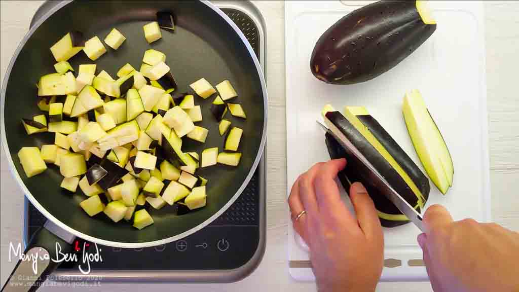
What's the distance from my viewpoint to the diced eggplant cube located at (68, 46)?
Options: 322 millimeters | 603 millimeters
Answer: 603 millimeters
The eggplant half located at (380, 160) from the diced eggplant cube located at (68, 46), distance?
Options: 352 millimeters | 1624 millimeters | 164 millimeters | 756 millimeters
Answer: 352 millimeters
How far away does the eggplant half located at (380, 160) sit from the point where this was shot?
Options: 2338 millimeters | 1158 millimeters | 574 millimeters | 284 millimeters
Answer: 574 millimeters
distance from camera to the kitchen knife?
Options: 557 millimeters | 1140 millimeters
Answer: 557 millimeters
